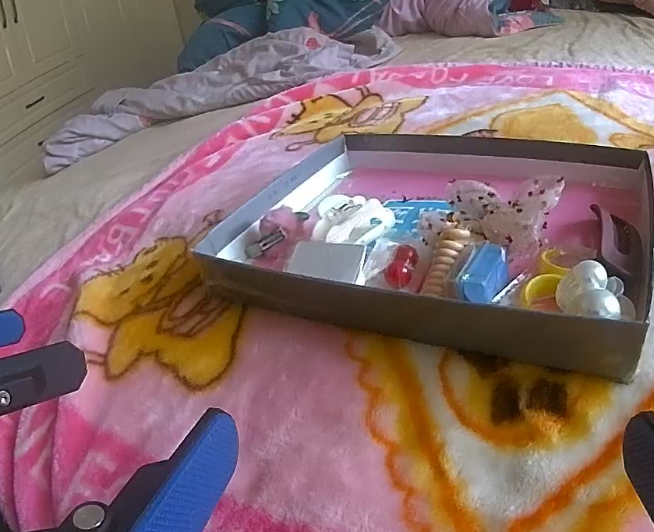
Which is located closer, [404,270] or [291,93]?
[404,270]

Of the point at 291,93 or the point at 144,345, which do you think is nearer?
the point at 144,345

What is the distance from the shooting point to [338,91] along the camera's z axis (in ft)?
2.482

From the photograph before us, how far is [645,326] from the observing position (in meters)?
0.183

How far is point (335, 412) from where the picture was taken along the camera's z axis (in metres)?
0.248

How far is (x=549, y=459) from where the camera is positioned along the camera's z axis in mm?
192

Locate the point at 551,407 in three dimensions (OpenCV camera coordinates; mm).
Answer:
(110, 71, 213)

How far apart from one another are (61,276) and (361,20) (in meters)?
1.127

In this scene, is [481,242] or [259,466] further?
[481,242]

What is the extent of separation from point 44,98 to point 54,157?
1.404 meters

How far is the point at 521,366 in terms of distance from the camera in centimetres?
23.6

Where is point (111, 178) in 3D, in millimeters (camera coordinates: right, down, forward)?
(-395, -157, 798)

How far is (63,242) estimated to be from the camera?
0.615m

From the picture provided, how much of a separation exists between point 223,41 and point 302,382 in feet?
4.298

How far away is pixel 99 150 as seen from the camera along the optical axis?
105.9 cm

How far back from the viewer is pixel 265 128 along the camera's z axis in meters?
0.703

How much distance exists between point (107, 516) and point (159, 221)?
1.553 feet

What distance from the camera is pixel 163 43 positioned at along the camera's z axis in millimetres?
2676

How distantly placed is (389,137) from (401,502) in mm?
357

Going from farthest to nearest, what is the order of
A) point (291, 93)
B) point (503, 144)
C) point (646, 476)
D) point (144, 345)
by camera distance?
point (291, 93)
point (503, 144)
point (144, 345)
point (646, 476)

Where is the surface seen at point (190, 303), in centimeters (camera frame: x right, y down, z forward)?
(-10.8, 2.8, 36.6)

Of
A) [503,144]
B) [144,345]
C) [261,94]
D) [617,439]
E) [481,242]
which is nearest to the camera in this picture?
[617,439]

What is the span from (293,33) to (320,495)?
112.1 cm
